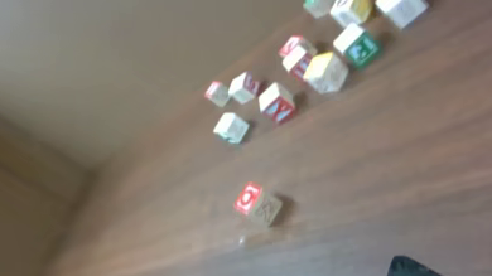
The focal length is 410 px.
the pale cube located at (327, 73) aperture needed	4 centimeters
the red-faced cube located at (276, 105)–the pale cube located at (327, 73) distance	7 centimeters
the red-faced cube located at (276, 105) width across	4 centimeters
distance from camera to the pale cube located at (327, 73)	43 centimeters
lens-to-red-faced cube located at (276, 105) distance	48 centimeters
